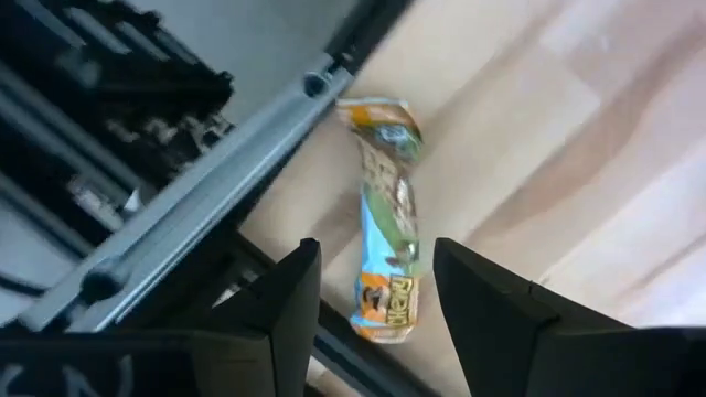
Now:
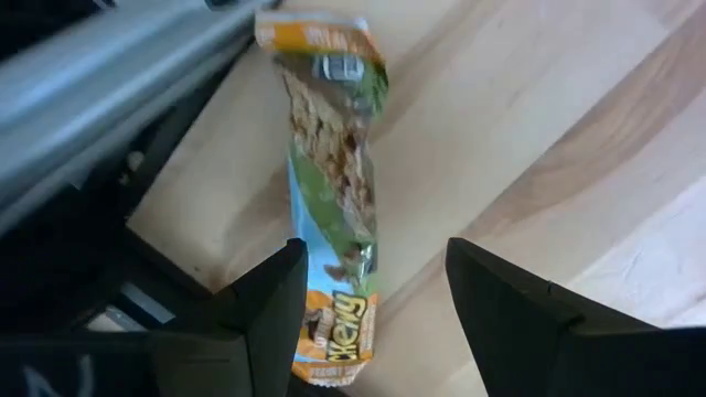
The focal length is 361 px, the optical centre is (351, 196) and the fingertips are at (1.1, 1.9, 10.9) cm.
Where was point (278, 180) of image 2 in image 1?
[344, 199]
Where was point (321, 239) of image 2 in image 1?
[382, 239]
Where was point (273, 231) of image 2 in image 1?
[340, 233]
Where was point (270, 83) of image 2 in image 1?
[343, 138]
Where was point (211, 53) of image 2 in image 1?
[303, 127]
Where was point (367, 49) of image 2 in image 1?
[408, 118]
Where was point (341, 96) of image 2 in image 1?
[394, 150]
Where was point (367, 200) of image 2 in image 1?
[411, 213]
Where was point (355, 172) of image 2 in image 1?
[403, 195]
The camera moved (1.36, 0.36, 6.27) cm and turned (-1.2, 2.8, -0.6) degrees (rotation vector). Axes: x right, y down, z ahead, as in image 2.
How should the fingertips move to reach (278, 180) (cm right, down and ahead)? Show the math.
In image 1: (344, 199)
Lens distortion: small
Without the rotation = (344, 199) rotated by (1.2, -2.8, 0.6) degrees = (326, 191)
Disparity in x = 326 - 278 = 48 px
Pixels from centre = 326 - 351 = -25 px
Depth = (focal length × move right - pixels from centre × move ahead) / disparity = (361 × 1.36 - (-25) × 6.27) / 48 = (490.96 - (-156.75)) / 48 = 647.71 / 48 = 13.5 cm
Right of the camera = (x - centre x) × depth / focal length = (278 - 351) × 13.5 / 361 = -2.7 cm
Down from the camera = (y - centre y) × depth / focal length = (180 - 196) × 13.5 / 361 = -0.6 cm
Offset = (right, down, depth) - fingertips = (-2.7, -0.6, 13.5) - (1.1, 1.9, 10.9) = (-3.8, -2.5, 2.6) cm
Between the fingers? no
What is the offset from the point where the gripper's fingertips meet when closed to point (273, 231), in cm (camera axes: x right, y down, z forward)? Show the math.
In image 1: (340, 233)
Lens distortion: small
Without the rotation = (340, 233) rotated by (1.2, -2.8, 0.6) degrees = (322, 225)
Disparity in x = 322 - 273 = 49 px
Pixels from centre = 322 - 351 = -29 px
Depth = (focal length × move right - pixels from centre × move ahead) / disparity = (361 × 1.36 - (-29) × 6.27) / 49 = (490.96 - (-181.83)) / 49 = 672.79 / 49 = 13.7 cm
Right of the camera = (x - centre x) × depth / focal length = (273 - 351) × 13.7 / 361 = -3.0 cm
Down from the camera = (y - centre y) × depth / focal length = (231 - 196) × 13.7 / 361 = 1.3 cm
Offset = (right, down, depth) - fingertips = (-3.0, 1.3, 13.7) - (1.1, 1.9, 10.9) = (-4.1, -0.6, 2.8) cm
Between the fingers? no
